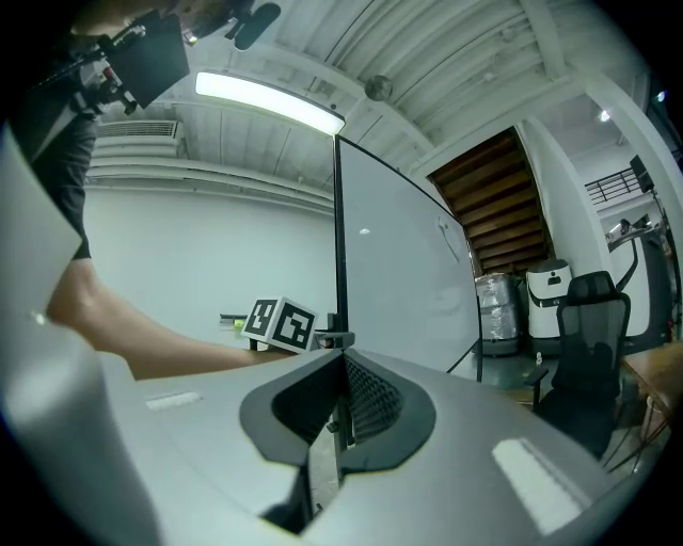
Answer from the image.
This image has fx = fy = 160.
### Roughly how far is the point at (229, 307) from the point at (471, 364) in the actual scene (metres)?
2.98

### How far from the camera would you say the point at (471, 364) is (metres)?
1.55

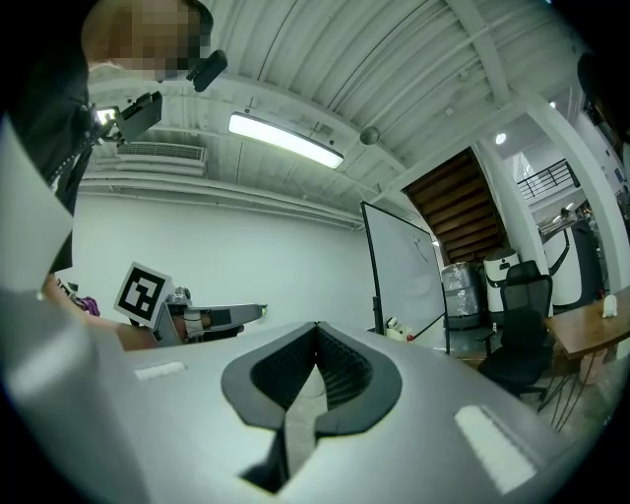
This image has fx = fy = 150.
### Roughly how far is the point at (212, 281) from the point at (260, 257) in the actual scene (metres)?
0.77

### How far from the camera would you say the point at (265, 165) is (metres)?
1.84

